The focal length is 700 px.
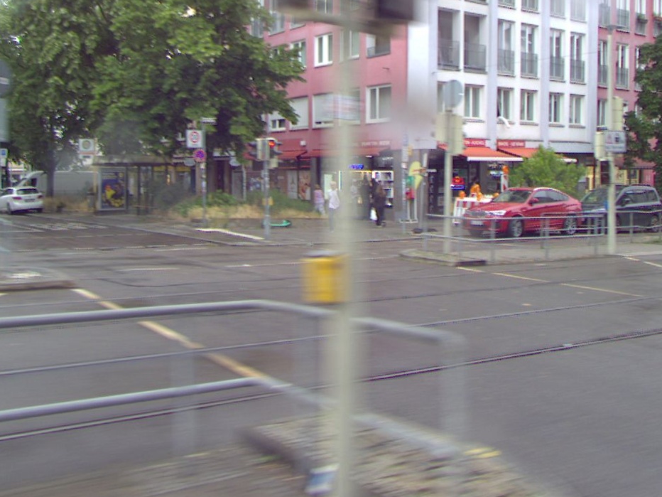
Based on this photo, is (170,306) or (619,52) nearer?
(170,306)

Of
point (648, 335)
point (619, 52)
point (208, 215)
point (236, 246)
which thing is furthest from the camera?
point (619, 52)

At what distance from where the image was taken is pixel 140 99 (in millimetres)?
26145

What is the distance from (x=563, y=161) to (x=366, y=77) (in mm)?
28694

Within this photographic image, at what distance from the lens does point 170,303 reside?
8.67 m

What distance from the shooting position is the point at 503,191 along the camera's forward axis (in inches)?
1060

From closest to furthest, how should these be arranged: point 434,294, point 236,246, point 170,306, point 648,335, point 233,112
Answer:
point 648,335, point 170,306, point 434,294, point 236,246, point 233,112

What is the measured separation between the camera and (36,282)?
9602 mm

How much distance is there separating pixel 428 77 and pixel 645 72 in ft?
39.3

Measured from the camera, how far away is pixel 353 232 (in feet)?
9.74

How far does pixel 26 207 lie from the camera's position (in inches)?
1439

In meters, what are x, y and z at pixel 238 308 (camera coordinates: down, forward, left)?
(0.69, 8.44, 1.13)

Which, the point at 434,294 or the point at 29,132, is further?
the point at 29,132

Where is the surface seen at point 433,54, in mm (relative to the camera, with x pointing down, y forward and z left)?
(-7703, 28834, -4196)

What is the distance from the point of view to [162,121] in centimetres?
2644

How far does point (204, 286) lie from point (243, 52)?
18.4 meters

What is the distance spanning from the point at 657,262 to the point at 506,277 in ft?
14.7

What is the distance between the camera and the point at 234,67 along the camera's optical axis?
90.9 ft

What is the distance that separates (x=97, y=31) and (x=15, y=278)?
92.7 ft

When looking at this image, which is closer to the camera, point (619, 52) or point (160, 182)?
point (160, 182)

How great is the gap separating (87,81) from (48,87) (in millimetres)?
1793

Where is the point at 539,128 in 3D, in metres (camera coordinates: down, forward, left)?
(-5.49, 33.51, -9.75)

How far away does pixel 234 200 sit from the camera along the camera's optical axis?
27289 mm
